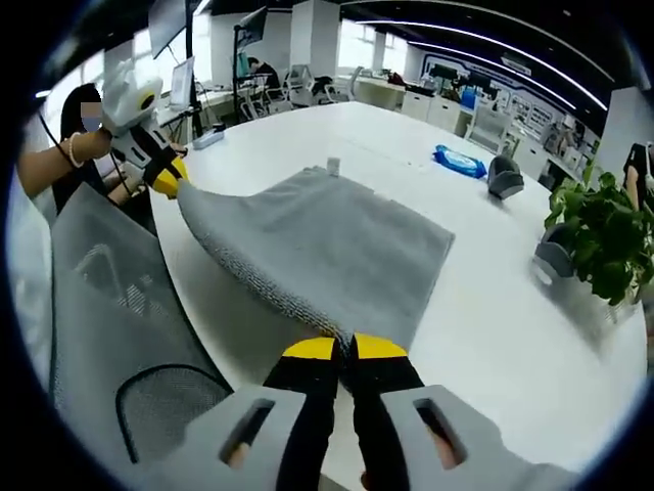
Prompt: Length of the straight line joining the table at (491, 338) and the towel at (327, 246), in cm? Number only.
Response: 27.7

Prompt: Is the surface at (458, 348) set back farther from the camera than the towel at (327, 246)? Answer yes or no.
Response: no

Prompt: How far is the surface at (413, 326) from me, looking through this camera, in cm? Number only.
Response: 23.7

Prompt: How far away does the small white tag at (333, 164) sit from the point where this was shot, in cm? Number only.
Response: 47.6

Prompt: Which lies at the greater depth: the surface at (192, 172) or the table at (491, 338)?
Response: surface at (192, 172)

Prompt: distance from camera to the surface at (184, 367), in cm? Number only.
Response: 16.7

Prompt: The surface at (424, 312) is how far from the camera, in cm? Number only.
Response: 25.4

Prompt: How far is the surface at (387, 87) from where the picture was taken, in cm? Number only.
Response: 248.2

